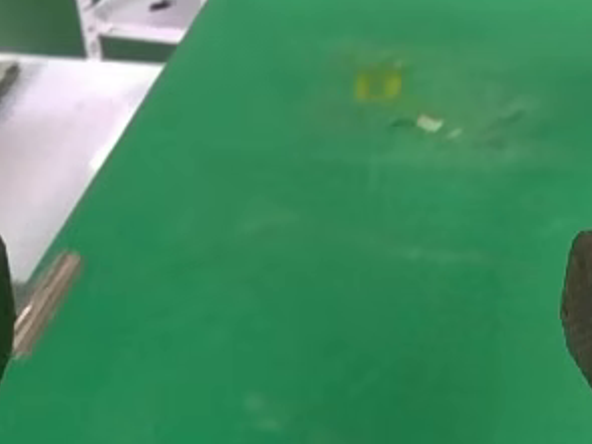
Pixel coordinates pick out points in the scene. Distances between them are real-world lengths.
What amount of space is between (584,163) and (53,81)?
1.888 ft

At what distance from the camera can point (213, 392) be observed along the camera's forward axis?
41.6 cm

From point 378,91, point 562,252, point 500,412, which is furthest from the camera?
point 378,91

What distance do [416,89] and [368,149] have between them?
0.276ft

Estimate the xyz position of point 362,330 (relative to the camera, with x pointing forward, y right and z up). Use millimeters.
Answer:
(451, 33, -55)

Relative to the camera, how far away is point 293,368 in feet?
1.41

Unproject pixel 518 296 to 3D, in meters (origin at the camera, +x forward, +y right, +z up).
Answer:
(0.471, 0.116, -0.039)

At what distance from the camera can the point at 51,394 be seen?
41.3 cm

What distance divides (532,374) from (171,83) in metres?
0.34

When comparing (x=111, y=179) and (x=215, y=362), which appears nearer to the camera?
(x=215, y=362)

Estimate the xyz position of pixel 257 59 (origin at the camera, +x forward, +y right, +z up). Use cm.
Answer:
(67.0, -3.0, 12.5)

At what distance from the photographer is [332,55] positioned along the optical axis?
672 millimetres

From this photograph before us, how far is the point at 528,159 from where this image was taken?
56.5 centimetres

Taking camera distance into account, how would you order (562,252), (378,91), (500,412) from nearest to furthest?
(500,412), (562,252), (378,91)

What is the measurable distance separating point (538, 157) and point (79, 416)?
33.0 centimetres

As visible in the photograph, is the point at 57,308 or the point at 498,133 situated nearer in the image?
the point at 57,308

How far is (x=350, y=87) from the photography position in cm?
63.8

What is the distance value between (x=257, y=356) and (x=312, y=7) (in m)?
0.39

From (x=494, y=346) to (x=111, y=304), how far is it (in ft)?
0.65

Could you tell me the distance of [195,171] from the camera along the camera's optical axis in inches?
21.77

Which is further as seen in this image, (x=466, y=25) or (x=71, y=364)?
(x=466, y=25)

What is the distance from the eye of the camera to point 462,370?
43.0cm

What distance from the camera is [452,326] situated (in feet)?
1.49
